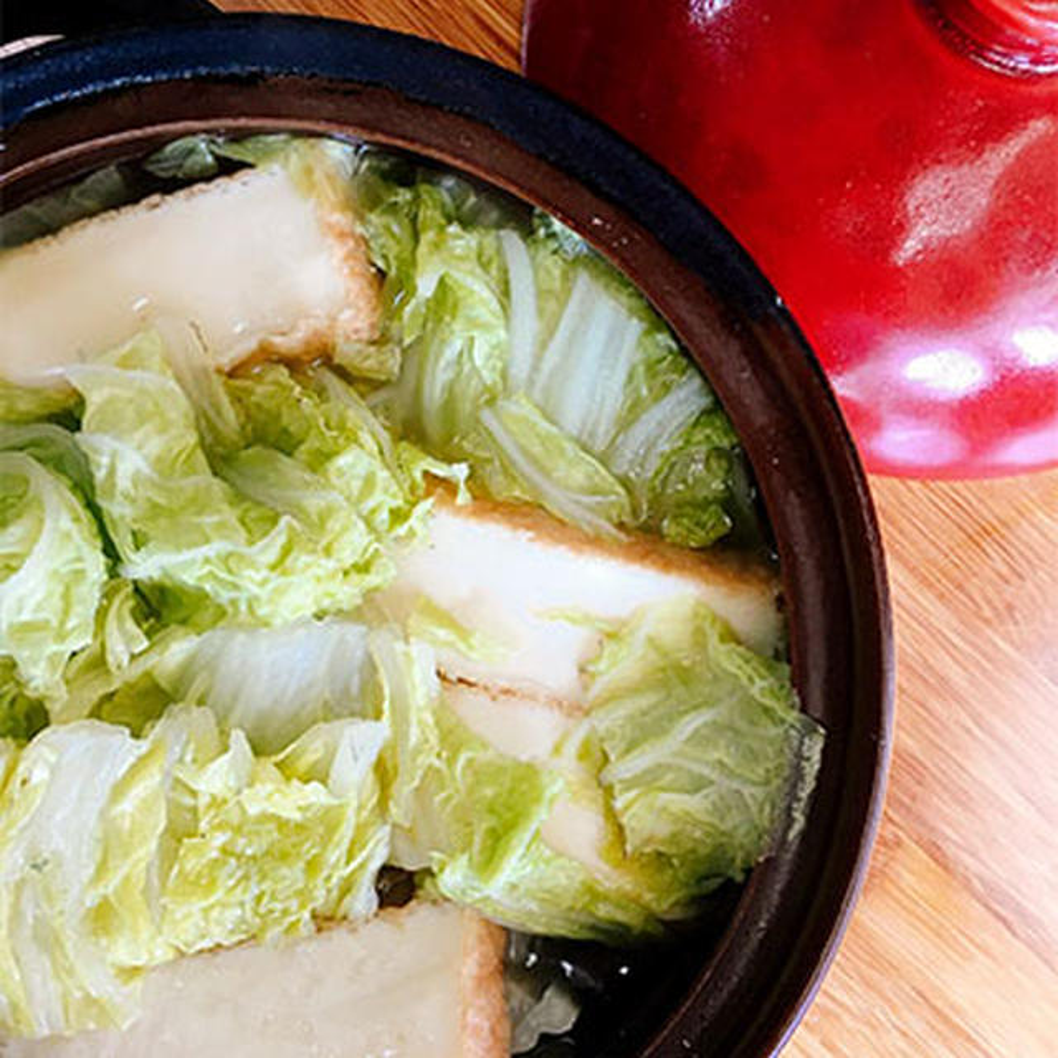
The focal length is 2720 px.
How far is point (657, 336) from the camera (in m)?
0.540
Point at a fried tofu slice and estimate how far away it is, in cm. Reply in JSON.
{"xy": [557, 592], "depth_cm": 54.5}
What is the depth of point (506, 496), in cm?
55.0
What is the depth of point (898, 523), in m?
0.622
